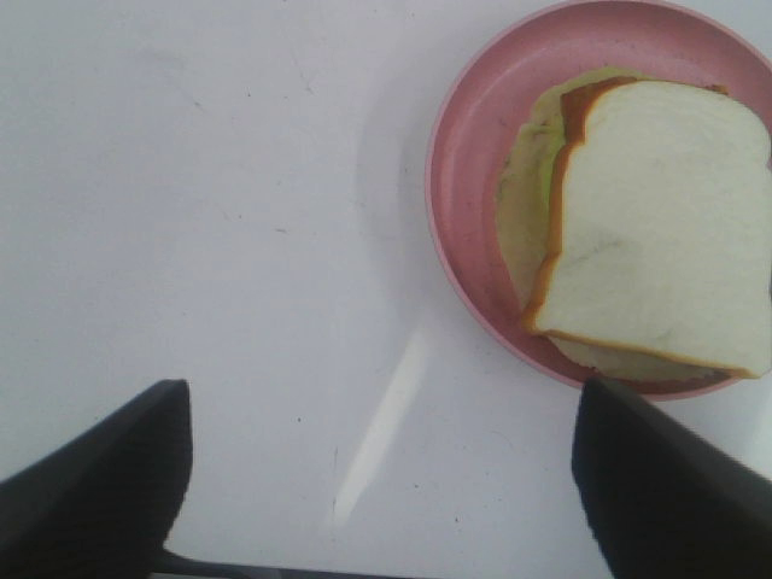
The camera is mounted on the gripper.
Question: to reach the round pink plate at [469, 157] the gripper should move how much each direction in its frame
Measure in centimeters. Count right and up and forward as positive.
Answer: [5.0, 1.0, 22.8]

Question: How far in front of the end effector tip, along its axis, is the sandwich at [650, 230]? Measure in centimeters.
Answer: 16.6

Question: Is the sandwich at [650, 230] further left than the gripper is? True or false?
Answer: false

